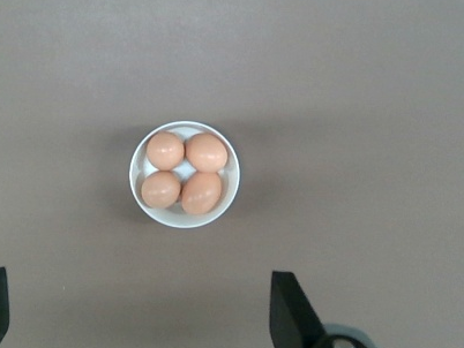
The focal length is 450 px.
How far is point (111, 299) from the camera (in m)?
0.554
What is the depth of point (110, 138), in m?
0.528
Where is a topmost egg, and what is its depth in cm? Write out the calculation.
Position in the image: (165, 150)
Opposite edges: (165, 131), (165, 169)
Size in the image = 169 - 131 = 38 px
True size ~ 4.1 cm
Depth = focal length * true size / size in the image = 450 * 4.1 / 38 = 48.6 cm
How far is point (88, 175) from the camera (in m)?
0.534
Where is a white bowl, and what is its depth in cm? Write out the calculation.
Position in the image: (173, 217)
Opposite edges: (129, 174), (239, 174)
Size in the image = 239 - 129 = 110 px
True size ~ 12.1 cm
Depth = focal length * true size / size in the image = 450 * 12.1 / 110 = 49.5 cm
